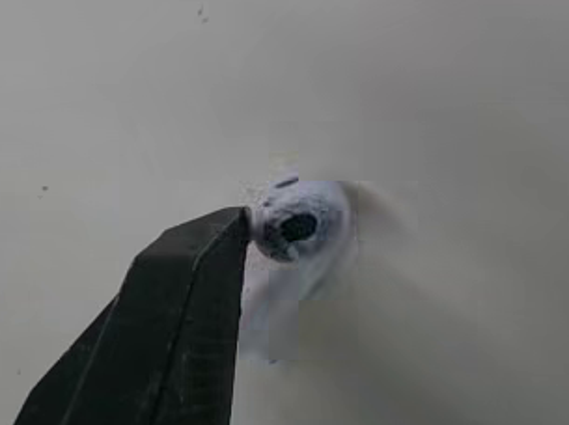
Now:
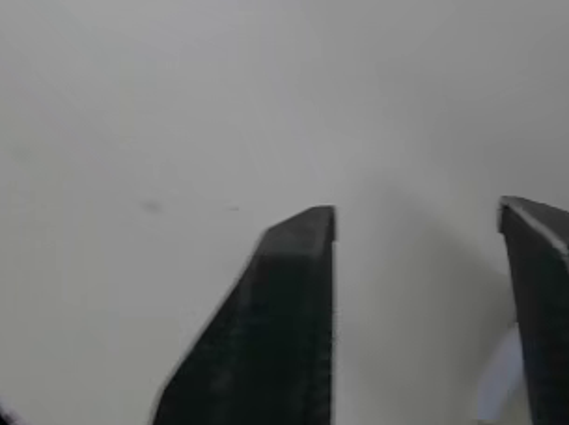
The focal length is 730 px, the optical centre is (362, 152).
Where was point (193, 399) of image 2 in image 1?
on the gripper
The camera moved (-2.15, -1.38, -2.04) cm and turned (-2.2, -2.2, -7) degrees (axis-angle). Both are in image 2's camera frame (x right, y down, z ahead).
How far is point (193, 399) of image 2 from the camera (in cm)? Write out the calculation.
In image 1: it moves with the camera, so can't triangulate
Depth ~ 6.4 cm
